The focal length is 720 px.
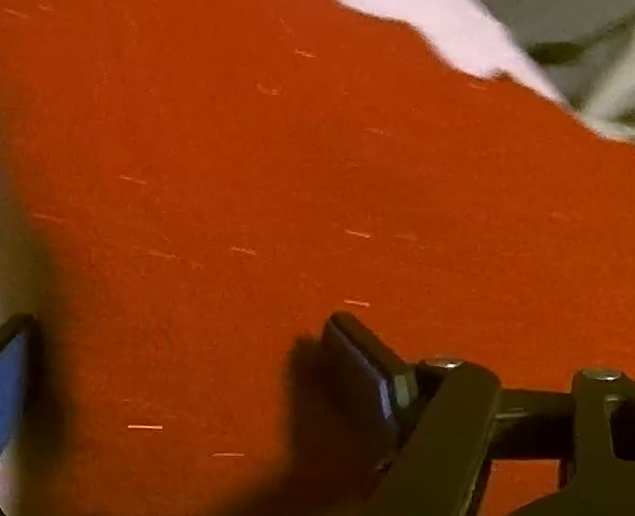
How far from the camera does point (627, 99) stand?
1.107 metres

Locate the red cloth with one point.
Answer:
(275, 145)

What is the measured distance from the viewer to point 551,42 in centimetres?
125.9

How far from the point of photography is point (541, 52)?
1285 millimetres

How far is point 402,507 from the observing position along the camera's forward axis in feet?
0.248

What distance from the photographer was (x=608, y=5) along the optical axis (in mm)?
1194
